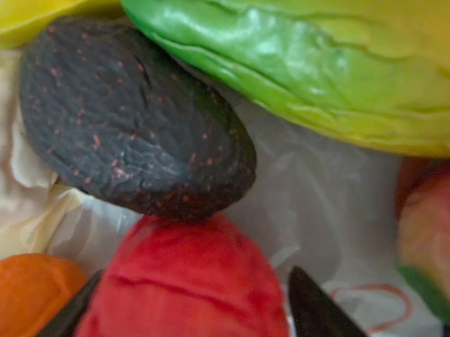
> Using the usual image convention with the origin at the top-left corner, which has a smaller row index: the green-yellow mango at pixel 332,53 or the dark avocado at pixel 121,119?
a: the green-yellow mango
b: the dark avocado
a: the green-yellow mango
> Would the dark avocado at pixel 121,119 mostly fit inside a crop of the image's right half?
a: yes
b: no
b: no
> In the camera view, does sliding the green-yellow mango at pixel 332,53 away from the dark avocado at pixel 121,119 mean moving it right or left?
a: left
b: right
b: right
